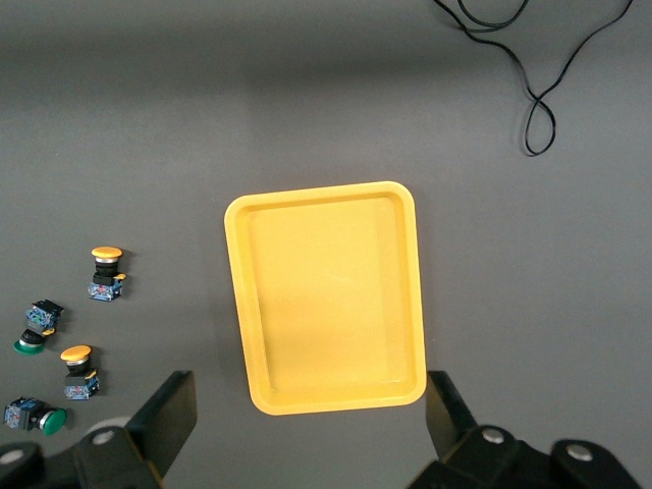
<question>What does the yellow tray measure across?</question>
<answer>26.3 cm</answer>
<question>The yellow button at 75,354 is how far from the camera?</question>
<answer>60.4 cm</answer>
